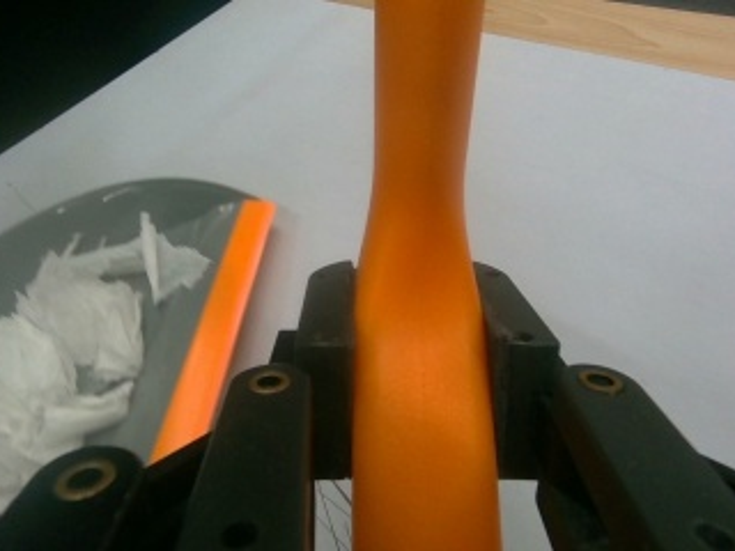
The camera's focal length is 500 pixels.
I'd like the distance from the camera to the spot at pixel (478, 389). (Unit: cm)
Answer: 7.7cm
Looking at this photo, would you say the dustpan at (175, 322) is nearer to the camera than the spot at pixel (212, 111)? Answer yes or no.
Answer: yes
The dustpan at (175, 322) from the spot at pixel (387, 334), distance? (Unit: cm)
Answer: 19.6cm
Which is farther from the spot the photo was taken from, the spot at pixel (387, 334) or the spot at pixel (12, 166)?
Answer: the spot at pixel (12, 166)
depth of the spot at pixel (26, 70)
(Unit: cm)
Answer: 41.5cm
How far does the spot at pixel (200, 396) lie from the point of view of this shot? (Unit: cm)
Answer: 20.4cm
